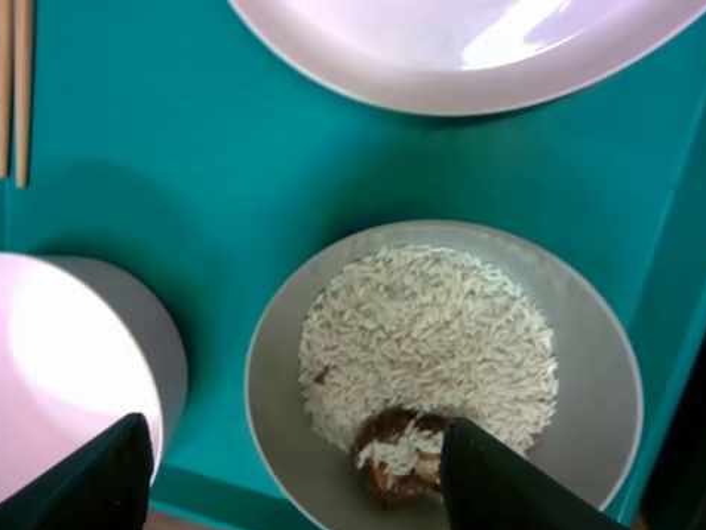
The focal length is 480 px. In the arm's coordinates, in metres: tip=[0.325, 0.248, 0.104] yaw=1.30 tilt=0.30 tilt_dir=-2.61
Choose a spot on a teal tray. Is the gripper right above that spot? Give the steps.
Teal tray: pixel (214, 168)
Going straight down, the gripper lands at: (348, 302)
Gap right in the picture ≈ -0.059 m
Gap up in the picture ≈ 0.050 m
Picture right, in the arm's axes = (cos(yaw), sin(yaw)) = (cos(1.30), sin(1.30)) = (0.267, 0.964)
Picture up, in the arm's axes = (-sin(yaw), cos(yaw)) = (-0.964, 0.267)
Move = gap right * picture right + gap up * picture up = -0.059 * (0.267, 0.964) + 0.050 * (-0.964, 0.267) = (-0.064, -0.044) m
New position = tip + move = (0.325, 0.248) + (-0.064, -0.044) = (0.261, 0.204) m
Distance to move = sqrt((-0.064)^2 + (-0.044)^2) = 0.078 m
Lined up (within 0.02 m)? 0.078 >= 0.02, so no
